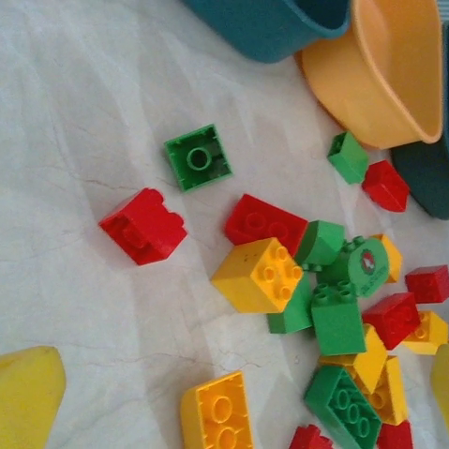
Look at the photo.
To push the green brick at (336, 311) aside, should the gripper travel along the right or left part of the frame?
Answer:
right
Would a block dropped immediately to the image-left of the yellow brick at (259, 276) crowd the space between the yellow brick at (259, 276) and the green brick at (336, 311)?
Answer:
no
